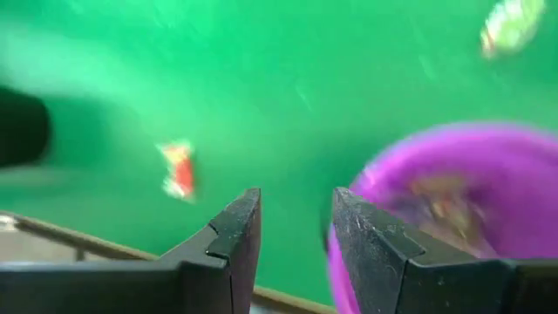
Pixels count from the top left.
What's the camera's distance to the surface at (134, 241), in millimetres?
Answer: 383 millimetres.
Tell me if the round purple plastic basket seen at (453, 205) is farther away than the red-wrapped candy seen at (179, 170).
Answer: No.
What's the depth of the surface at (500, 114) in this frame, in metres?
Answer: 0.261 metres.
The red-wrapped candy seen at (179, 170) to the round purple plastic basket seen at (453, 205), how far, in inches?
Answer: 11.7 inches.
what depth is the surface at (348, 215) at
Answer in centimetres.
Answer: 8.8 centimetres.
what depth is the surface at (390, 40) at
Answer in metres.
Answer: 0.285 metres.
